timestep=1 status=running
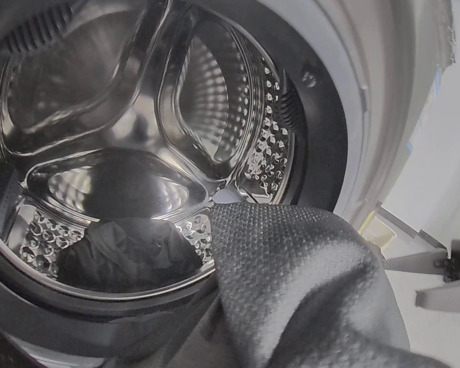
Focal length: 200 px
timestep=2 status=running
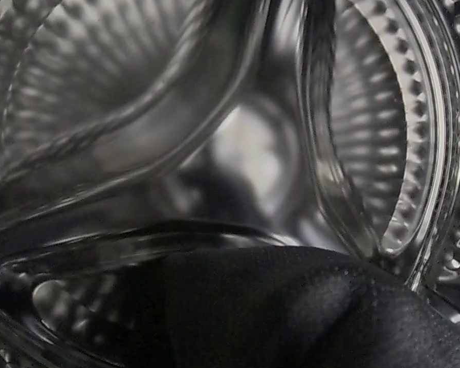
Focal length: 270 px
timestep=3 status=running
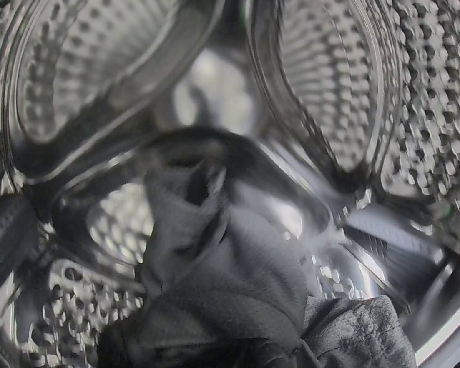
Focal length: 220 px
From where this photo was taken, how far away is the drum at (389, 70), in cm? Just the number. 24.4
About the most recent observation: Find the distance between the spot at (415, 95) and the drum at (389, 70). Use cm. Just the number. 5.6
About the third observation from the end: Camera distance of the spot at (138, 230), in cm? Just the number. 39.0
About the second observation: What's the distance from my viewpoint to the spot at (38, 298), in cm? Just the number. 19.0
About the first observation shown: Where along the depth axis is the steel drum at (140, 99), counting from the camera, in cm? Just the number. 29.5
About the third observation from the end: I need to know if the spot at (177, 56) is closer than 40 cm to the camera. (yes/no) yes
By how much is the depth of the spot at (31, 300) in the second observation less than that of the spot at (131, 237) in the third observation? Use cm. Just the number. 8.8
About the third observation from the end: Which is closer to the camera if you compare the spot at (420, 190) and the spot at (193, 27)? spot at (193, 27)
